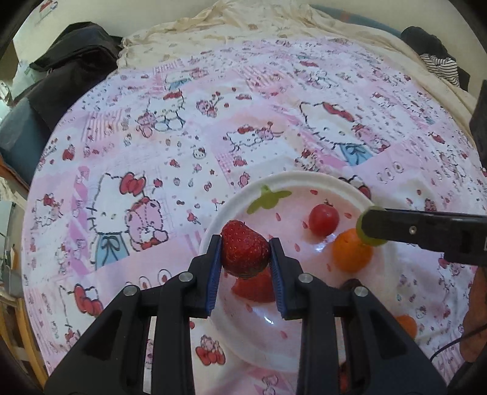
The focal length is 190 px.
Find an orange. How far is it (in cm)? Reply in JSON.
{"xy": [352, 255], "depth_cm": 14.4}
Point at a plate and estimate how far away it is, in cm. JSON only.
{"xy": [254, 329], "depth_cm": 13.4}
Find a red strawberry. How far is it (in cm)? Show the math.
Location: (246, 251)
Edge pixels: (222, 249), (269, 248)
Apparent span = sqrt((269 - 222)**2 + (249 - 248)**2) = 47 px
True span ~ 2.8 cm
Distance = focal length * true span / apparent span = 190 * 2.8 / 47 = 11.3 cm
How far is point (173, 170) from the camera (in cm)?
21.5
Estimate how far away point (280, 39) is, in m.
0.543
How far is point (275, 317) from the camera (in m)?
0.144
